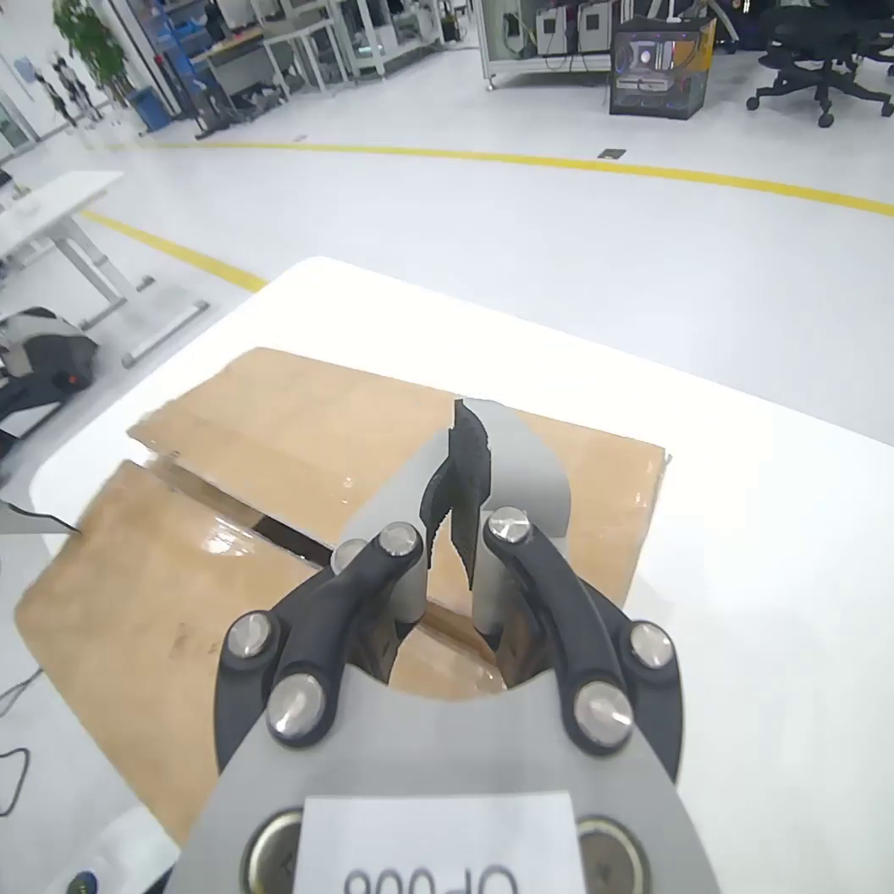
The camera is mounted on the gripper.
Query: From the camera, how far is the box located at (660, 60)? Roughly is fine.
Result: roughly 198 cm
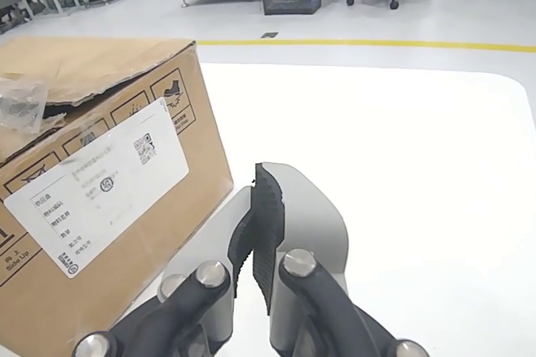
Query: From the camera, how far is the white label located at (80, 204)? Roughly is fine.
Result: roughly 22 cm
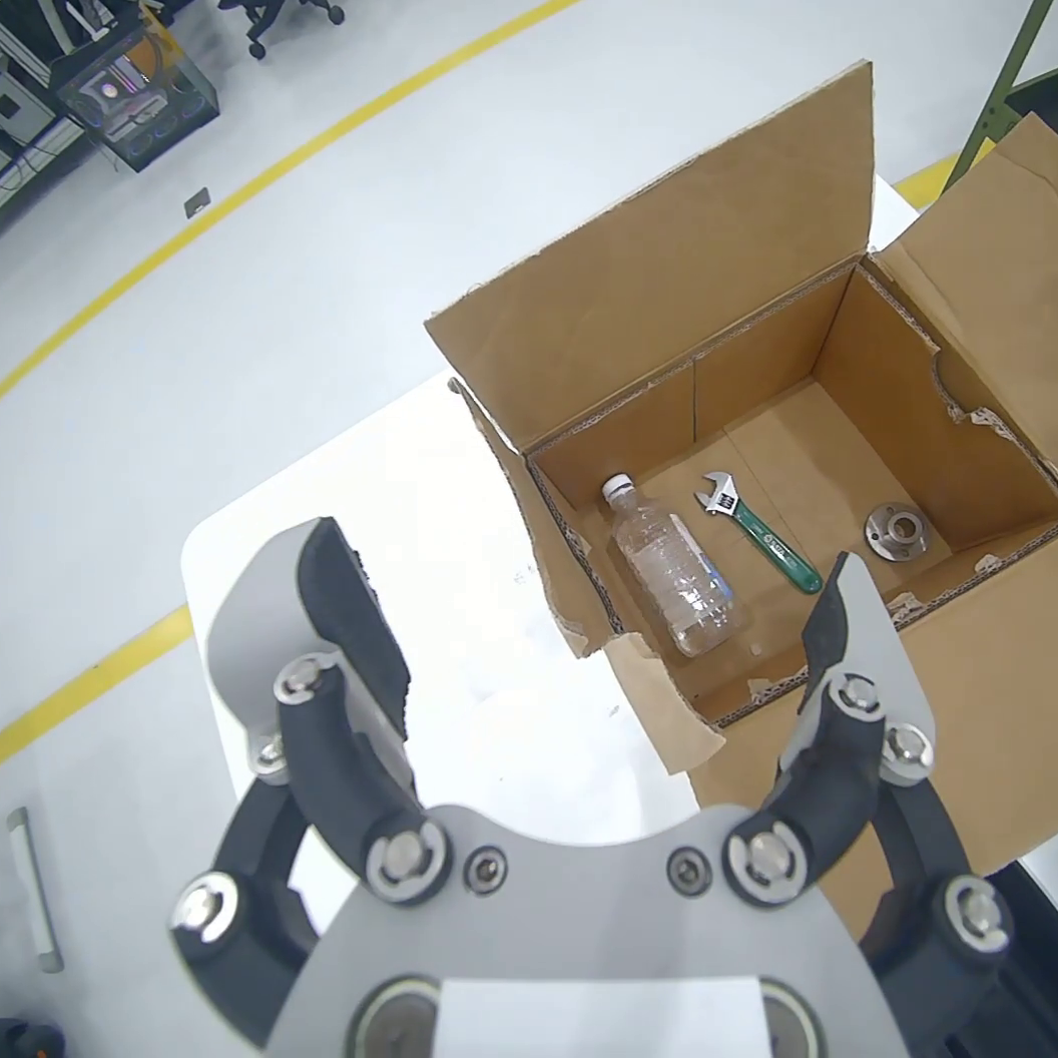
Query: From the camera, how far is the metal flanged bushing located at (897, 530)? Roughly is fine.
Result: roughly 45 cm
